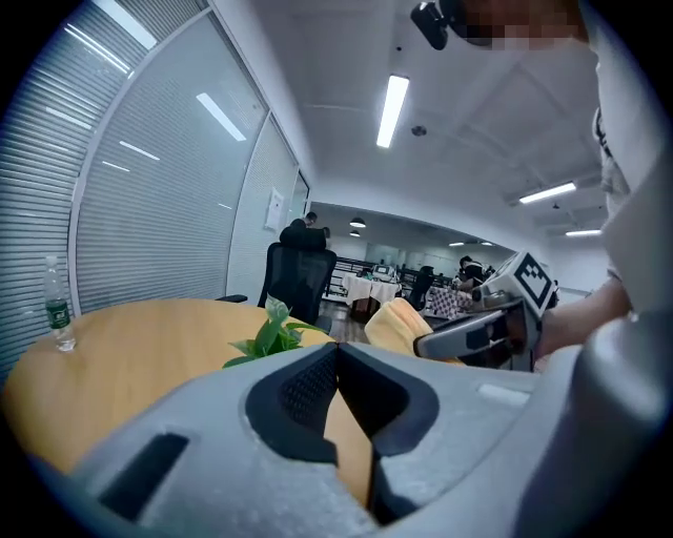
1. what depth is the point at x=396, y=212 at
10.8 ft
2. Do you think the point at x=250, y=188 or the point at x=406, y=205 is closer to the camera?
the point at x=250, y=188
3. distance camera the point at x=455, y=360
0.4 ft
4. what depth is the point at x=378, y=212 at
11.0 ft
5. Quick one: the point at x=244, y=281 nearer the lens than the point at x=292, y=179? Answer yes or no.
yes
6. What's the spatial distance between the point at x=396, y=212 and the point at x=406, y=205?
0.9 ft
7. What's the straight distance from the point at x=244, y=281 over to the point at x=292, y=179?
5.5 ft
